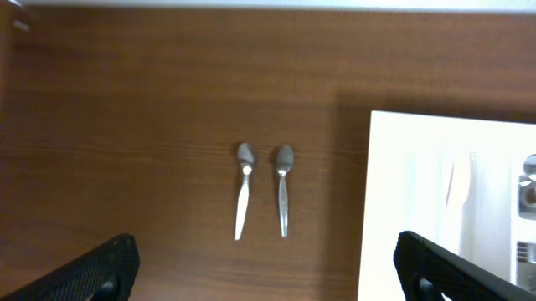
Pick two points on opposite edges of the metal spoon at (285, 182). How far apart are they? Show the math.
Physical span ≈ 13.1 cm
Endpoints: (285, 145), (285, 237)
Span in pixels = 237 - 145 = 92 px
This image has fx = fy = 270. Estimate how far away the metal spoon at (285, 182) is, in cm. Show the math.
Distance from the camera = focal length * physical span / span in pixels = 270 * 13.1 / 92 = 38.4 cm
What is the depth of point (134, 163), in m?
0.412
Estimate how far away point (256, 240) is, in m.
0.388
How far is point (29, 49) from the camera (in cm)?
44.3
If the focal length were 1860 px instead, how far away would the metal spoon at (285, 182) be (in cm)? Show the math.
Distance from the camera = focal length * physical span / span in pixels = 1860 * 13.1 / 92 = 264.8 cm
